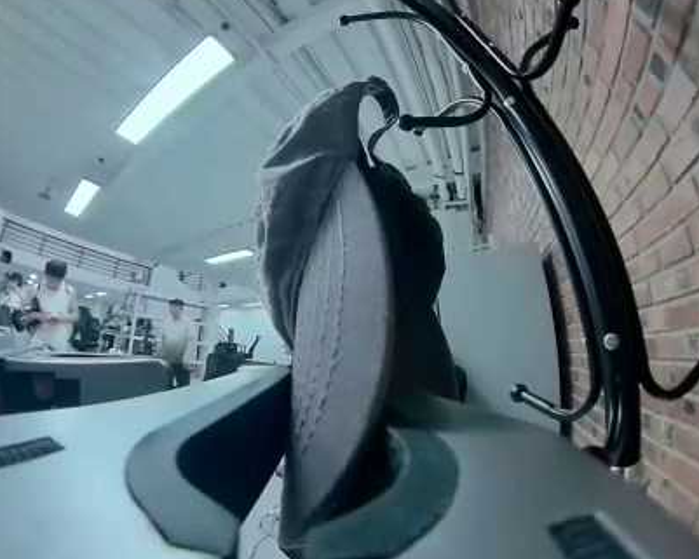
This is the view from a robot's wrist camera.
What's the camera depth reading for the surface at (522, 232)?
approximately 158 cm
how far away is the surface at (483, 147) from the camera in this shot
approximately 208 cm
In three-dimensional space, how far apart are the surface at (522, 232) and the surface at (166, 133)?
approximately 284 cm
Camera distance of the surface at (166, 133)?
approximately 167 cm
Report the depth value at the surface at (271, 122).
approximately 198 cm
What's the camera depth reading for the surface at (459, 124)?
approximately 27 cm
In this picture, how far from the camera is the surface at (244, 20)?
approximately 106 cm
